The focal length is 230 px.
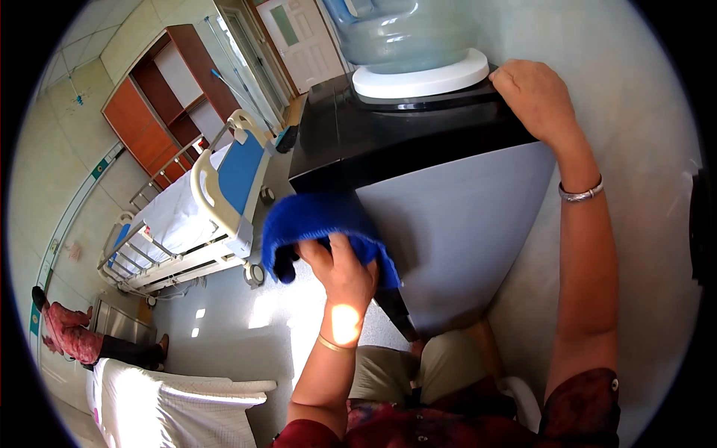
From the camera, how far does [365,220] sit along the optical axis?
0.227m

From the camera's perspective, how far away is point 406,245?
0.941ft

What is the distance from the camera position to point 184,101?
201.3 cm

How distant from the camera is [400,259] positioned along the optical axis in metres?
0.310

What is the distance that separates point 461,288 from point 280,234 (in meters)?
0.418

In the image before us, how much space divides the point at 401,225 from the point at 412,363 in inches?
29.10

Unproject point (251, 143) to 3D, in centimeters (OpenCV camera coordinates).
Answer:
(-70.0, -54.3, 132.7)

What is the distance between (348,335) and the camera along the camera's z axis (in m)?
0.270

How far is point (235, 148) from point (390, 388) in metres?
1.398

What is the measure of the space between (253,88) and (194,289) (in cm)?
250.5

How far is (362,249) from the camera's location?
232 millimetres

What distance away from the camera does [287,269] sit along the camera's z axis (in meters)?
0.251

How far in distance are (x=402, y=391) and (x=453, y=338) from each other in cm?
20.0

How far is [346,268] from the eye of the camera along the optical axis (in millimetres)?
228

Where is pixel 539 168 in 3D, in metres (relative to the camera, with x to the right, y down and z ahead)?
(0.212, -0.068, 0.201)

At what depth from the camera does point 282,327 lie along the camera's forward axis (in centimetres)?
117.3

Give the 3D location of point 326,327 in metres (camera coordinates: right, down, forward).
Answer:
(-0.043, 0.133, 0.280)
